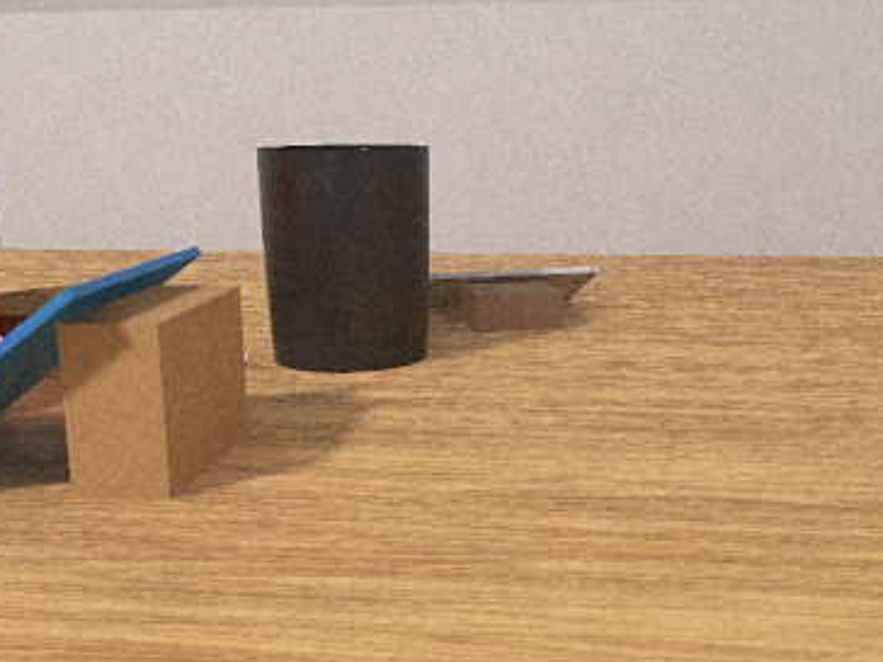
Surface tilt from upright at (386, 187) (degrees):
0
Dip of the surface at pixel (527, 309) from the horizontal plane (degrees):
90
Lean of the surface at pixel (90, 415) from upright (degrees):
0
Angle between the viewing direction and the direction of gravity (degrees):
79
